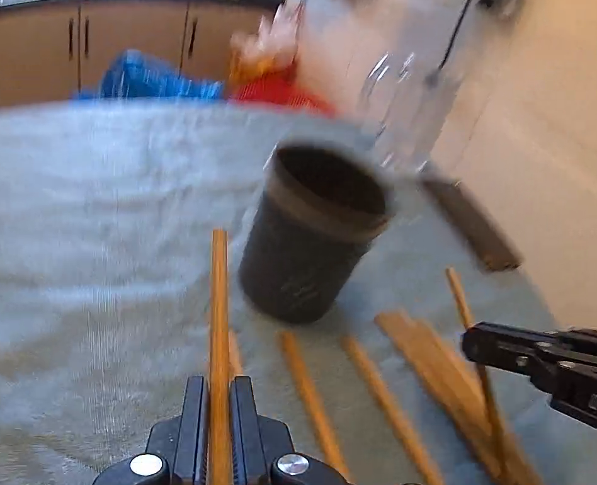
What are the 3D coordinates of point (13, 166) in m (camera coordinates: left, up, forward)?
(0.278, 0.087, 0.307)

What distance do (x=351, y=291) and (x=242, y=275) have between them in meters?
0.094

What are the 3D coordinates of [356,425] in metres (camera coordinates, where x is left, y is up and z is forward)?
(-0.041, -0.112, 0.223)

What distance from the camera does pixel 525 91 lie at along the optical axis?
52.8 centimetres

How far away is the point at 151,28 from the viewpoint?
112.0cm

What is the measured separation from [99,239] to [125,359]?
0.362 ft

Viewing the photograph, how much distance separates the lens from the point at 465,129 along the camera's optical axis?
661 millimetres

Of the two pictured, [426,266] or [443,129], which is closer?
[426,266]

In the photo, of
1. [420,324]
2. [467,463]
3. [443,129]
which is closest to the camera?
[467,463]

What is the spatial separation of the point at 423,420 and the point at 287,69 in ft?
3.835

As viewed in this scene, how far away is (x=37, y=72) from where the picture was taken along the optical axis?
1023mm

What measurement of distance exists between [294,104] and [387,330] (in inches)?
30.89

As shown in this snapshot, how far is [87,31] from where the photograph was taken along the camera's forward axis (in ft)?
3.356

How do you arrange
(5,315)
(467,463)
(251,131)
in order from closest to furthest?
(5,315) < (467,463) < (251,131)

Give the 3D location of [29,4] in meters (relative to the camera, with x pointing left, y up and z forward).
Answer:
(0.803, 0.828, 0.860)

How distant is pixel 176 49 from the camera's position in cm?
120.7

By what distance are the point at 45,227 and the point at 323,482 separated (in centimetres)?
29.3

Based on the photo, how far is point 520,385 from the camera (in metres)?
0.295

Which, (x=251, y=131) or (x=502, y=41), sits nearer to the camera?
(x=251, y=131)

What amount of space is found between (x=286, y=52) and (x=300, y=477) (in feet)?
4.085

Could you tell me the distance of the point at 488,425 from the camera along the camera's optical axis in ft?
0.814

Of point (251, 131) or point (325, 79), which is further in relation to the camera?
point (325, 79)

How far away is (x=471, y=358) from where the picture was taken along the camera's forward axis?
0.190 m
